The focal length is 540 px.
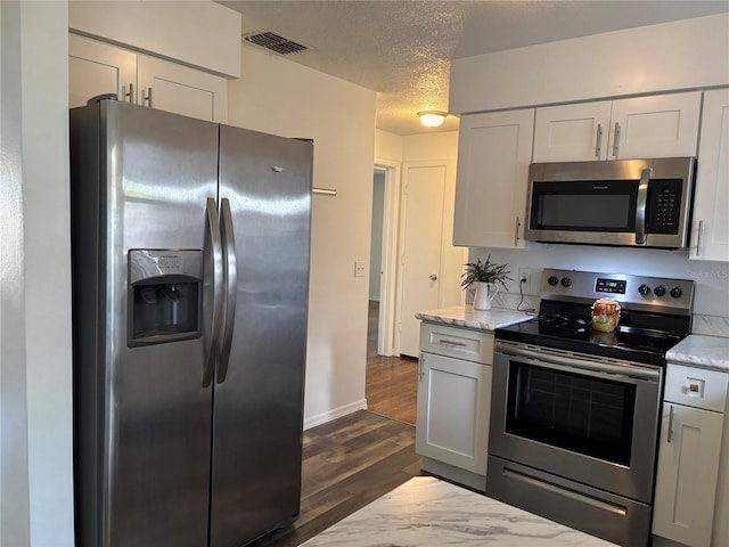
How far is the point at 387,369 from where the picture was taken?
5332 mm

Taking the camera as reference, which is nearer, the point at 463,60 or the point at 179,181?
the point at 179,181

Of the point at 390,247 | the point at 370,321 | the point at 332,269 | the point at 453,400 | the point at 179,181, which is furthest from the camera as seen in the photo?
the point at 370,321

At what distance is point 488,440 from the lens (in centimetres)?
281

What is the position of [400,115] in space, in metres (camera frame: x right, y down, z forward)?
(0.31, -1.36, 4.68)

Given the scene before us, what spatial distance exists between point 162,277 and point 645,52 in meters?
2.44

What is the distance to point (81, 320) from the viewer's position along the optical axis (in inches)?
73.7

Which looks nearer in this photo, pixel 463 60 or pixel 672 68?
pixel 672 68

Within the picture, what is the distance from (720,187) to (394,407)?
2690 mm

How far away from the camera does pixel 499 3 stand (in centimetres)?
242

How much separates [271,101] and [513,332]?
1929 millimetres

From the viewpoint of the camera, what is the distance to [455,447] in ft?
9.73

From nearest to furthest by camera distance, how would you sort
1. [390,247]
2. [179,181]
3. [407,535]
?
[407,535] → [179,181] → [390,247]

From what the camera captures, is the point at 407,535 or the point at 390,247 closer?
the point at 407,535

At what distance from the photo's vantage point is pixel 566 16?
2.52 meters

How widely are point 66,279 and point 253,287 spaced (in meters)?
0.69

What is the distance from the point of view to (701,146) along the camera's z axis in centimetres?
250

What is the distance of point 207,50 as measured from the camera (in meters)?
2.55

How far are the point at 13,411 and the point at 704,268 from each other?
3.04m

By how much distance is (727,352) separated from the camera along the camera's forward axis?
2.30 m

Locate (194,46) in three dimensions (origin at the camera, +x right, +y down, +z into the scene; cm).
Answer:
(-78, -105, 249)

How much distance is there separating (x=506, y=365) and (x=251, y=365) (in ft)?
4.15

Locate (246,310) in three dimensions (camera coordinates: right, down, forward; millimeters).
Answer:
(-474, 149, 2176)
